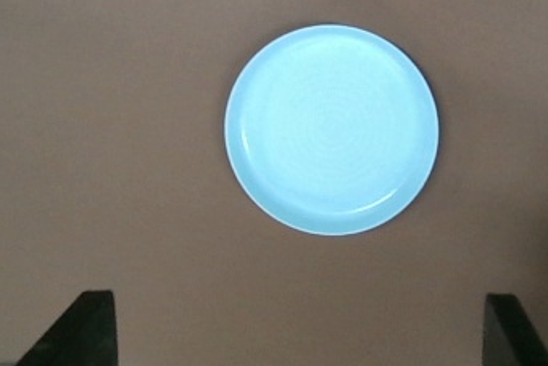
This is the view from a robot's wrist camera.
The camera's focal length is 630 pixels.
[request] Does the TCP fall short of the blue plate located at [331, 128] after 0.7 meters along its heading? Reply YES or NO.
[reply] NO
